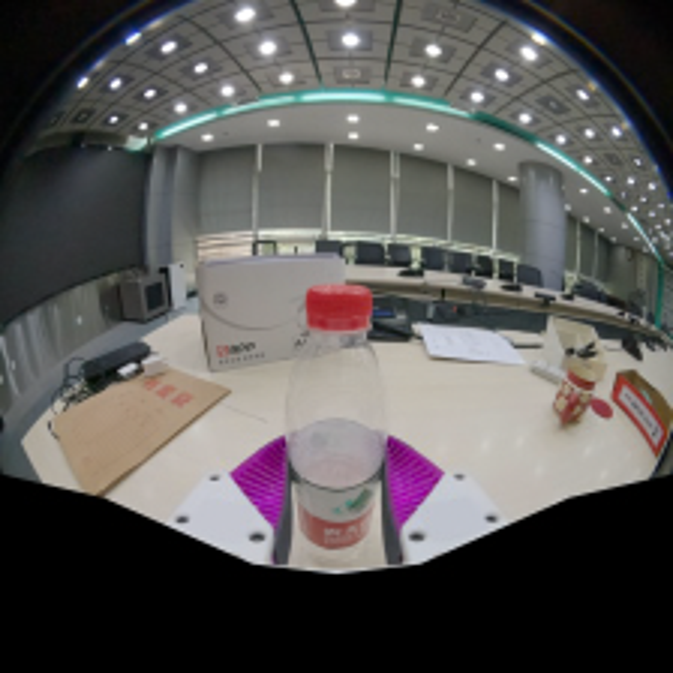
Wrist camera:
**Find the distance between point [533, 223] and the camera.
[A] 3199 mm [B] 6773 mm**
[A]

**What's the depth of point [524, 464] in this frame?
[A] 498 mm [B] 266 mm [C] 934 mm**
[B]

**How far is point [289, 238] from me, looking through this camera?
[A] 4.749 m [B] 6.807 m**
[A]

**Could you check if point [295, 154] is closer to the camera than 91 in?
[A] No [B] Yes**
[A]

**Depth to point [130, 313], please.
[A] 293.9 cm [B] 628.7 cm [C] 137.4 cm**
[A]

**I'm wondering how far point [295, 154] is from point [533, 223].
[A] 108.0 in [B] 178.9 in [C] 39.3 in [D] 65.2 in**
[B]

